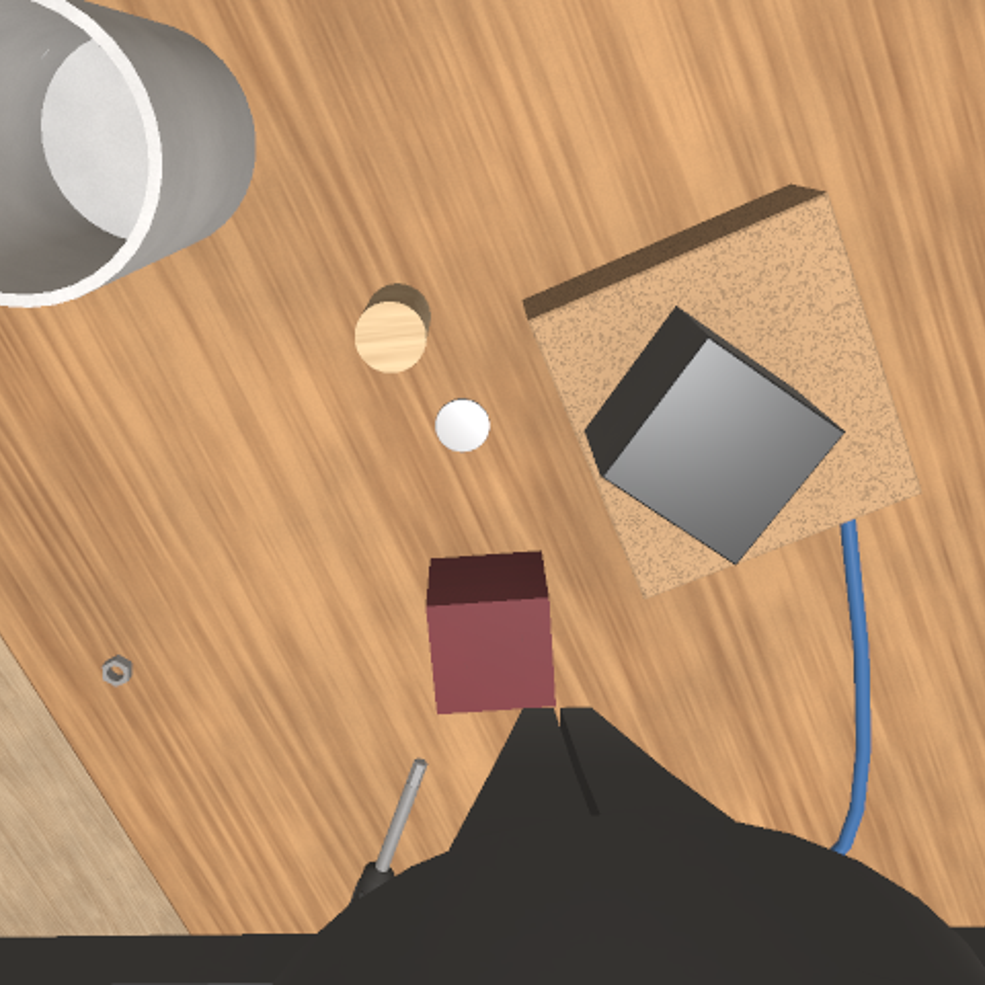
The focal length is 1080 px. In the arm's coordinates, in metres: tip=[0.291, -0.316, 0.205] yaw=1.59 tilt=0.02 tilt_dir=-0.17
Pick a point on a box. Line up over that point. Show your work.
Box: at (772, 314)
Where the gripper would land: (502, 336)
Error right in the image ~ 0.079 m
Error up in the image ~ 0.013 m
Image right, in the arm's axes = (cos(yaw), sin(yaw)) = (cos(1.59), sin(1.59)) = (-0.019, 1.000)
Image up, in the arm's axes = (-sin(yaw), cos(yaw)) = (-1.000, -0.019)
Move = error right * image right + error up * image up = 0.079 * (-0.019, 1.000) + 0.013 * (-1.000, -0.019) = (-0.015, 0.079) m
New position = tip + move = (0.291, -0.316) + (-0.015, 0.079) = (0.276, -0.237) m
Distance to move = sqrt((-0.015)**2 + 0.079**2) = 0.080 m
Already lined up (within 0.02 m)? 0.080 >= 0.02, so no
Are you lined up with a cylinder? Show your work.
Cylinder: at (392, 329)
Where the gripper would land: (502, 336)
Error right in the image ~ -0.034 m
Error up in the image ~ 0.011 m
Image right, in the arm's axes = (cos(yaw), sin(yaw)) = (cos(1.59), sin(1.59)) = (-0.019, 1.000)
Image up, in the arm's axes = (-sin(yaw), cos(yaw)) = (-1.000, -0.019)
Move = error right * image right + error up * image up = -0.034 * (-0.019, 1.000) + 0.011 * (-1.000, -0.019) = (-0.010, -0.034) m
New position = tip + move = (0.291, -0.316) + (-0.010, -0.034) = (0.281, -0.350) m
Distance to move = sqrt((-0.010)**2 + (-0.034)**2) = 0.035 m
Lined up (within 0.02 m)? 0.035 >= 0.02, so no
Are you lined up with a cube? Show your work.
Cube: at (708, 436)
Where the gripper would land: (502, 336)
Error right in the image ~ 0.053 m
Error up in the image ~ -0.010 m
Image right, in the arm's axes = (cos(yaw), sin(yaw)) = (cos(1.59), sin(1.59)) = (-0.019, 1.000)
Image up, in the arm's axes = (-sin(yaw), cos(yaw)) = (-1.000, -0.019)
Move = error right * image right + error up * image up = 0.053 * (-0.019, 1.000) + (-0.010) * (-1.000, -0.019) = (0.009, 0.053) m
New position = tip + move = (0.291, -0.316) + (0.009, 0.053) = (0.300, -0.263) m
Distance to move = sqrt(0.009**2 + 0.053**2) = 0.054 m
Lined up (within 0.02 m)? 0.054 >= 0.02, so no
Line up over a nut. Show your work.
Nut: at (111, 674)
Where the gripper would land: (502, 336)
Error right in the image ~ -0.146 m
Error up in the image ~ -0.125 m
Image right, in the arm's axes = (cos(yaw), sin(yaw)) = (cos(1.59), sin(1.59)) = (-0.019, 1.000)
Image up, in the arm's axes = (-sin(yaw), cos(yaw)) = (-1.000, -0.019)
Move = error right * image right + error up * image up = -0.146 * (-0.019, 1.000) + (-0.125) * (-1.000, -0.019) = (0.128, -0.144) m
New position = tip + move = (0.291, -0.316) + (0.128, -0.144) = (0.419, -0.460) m
Distance to move = sqrt(0.128**2 + (-0.144)**2) = 0.193 m
Already lined up (within 0.02 m)? 0.193 >= 0.02, so no
